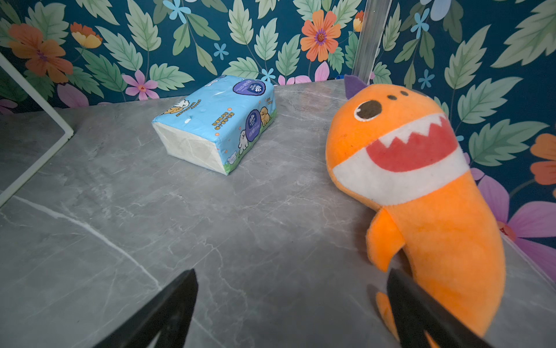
Suppose the orange plush shark seen at column 396, row 162 is dragged straight away from the blue-and-white tissue pack seen at column 213, row 126. Which way does it move in the camera's view, left or right?
Answer:
right
Suppose someone mistakenly exchanged the positions of the orange plush shark seen at column 396, row 162 and the blue-and-white tissue pack seen at column 213, row 126. Would the blue-and-white tissue pack seen at column 213, row 126 end up on the right or left of the orange plush shark seen at column 396, row 162 from this camera's view?
Answer:
right
